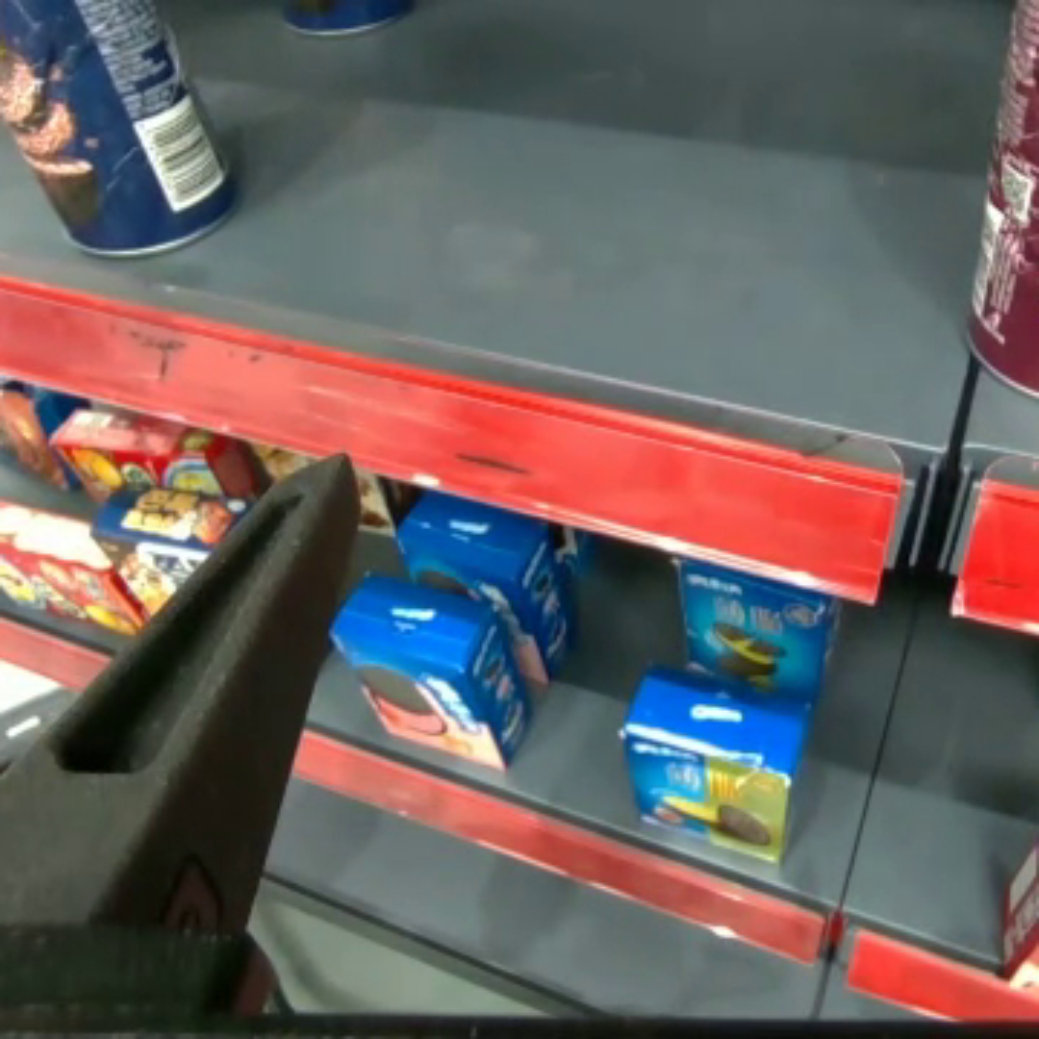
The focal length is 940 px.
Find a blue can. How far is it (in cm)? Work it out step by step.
Position in the image: (76, 56)
Endpoints: (17, 147), (177, 60)
Span in the image = √((177 − 17)² + (147 − 60)²) = 182 px
Physical span ≈ 6.2 cm
Distance = focal length × physical span ÷ span in the image = 940 × 6.2 ÷ 182 = 32.0 cm
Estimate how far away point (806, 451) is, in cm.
27.1
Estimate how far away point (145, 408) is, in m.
0.354
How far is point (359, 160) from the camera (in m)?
0.388
